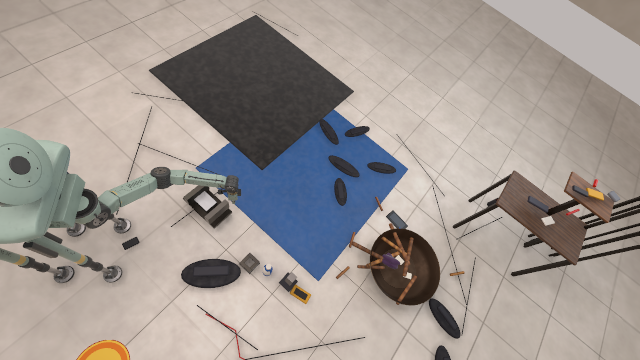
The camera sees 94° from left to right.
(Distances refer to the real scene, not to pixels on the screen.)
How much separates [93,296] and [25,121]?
1363mm

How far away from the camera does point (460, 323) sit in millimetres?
2109

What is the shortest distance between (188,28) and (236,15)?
50.0 centimetres

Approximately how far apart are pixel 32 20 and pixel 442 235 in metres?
3.774

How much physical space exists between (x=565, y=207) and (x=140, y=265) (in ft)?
8.721

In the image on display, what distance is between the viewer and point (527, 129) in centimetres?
316.4

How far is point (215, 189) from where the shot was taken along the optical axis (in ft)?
7.119

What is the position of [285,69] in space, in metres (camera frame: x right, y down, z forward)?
(-0.321, -1.027, 2.804)

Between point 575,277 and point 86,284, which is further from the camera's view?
point 575,277

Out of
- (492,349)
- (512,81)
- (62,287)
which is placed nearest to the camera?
(62,287)

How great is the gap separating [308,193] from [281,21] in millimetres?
1945

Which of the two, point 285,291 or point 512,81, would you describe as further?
point 512,81

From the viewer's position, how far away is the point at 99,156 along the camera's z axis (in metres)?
2.102

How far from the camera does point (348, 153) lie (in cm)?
254.3

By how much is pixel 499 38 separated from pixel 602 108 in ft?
4.816

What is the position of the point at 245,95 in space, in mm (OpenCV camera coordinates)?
(-636, -722, 2575)

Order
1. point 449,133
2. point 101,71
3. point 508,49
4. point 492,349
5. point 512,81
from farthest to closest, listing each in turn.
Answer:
point 508,49, point 512,81, point 449,133, point 101,71, point 492,349

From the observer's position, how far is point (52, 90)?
2247mm

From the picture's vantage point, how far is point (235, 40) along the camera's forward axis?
111.63 inches

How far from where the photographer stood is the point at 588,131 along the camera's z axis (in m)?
3.363

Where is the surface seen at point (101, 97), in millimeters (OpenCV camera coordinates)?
(-1670, -631, 2305)

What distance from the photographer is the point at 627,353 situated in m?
2.271

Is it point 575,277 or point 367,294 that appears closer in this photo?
point 367,294
